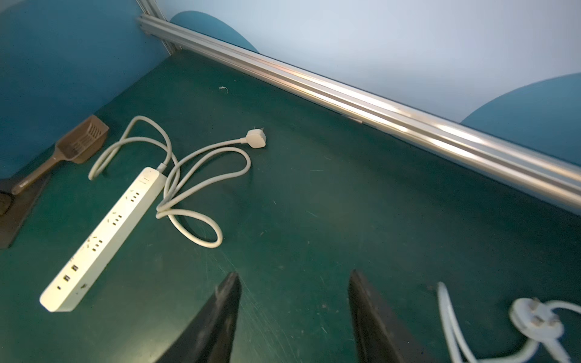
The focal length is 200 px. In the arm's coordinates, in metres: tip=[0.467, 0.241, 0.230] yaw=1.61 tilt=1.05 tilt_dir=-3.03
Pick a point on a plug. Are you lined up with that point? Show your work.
Plug: at (255, 138)
Spot straight below the gripper: (309, 305)
Offset right in the picture ≈ -0.093 m
Offset up in the picture ≈ 0.257 m
Picture right, in the arm's axes = (cos(yaw), sin(yaw)) = (cos(1.61), sin(1.61)) = (-0.039, 0.999)
Picture up, in the arm's axes = (-sin(yaw), cos(yaw)) = (-0.999, -0.039)
Move = offset right × picture right + offset up × picture up = -0.093 × (-0.039, 0.999) + 0.257 × (-0.999, -0.039) = (-0.253, -0.103) m
Target = tip + move = (0.467, 0.241) + (-0.253, -0.103) = (0.214, 0.138) m
Length of the move = √((-0.253)² + (-0.103)²) = 0.273 m
Lined up (within 0.02 m)? 0.273 ≥ 0.02, so no
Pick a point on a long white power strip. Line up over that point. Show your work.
Long white power strip: at (67, 289)
Spot straight below the gripper: (309, 305)
Offset right in the picture ≈ -0.356 m
Offset up in the picture ≈ 0.016 m
Picture right, in the arm's axes = (cos(yaw), sin(yaw)) = (cos(1.61), sin(1.61)) = (-0.039, 0.999)
Picture up, in the arm's axes = (-sin(yaw), cos(yaw)) = (-0.999, -0.039)
Move = offset right × picture right + offset up × picture up = -0.356 × (-0.039, 0.999) + 0.016 × (-0.999, -0.039) = (-0.002, -0.356) m
Target = tip + move = (0.467, 0.241) + (-0.002, -0.356) = (0.465, -0.115) m
Length of the move = √((-0.002)² + (-0.356)²) = 0.356 m
Lined up before the move (within 0.02 m)? 0.356 ≥ 0.02, so no
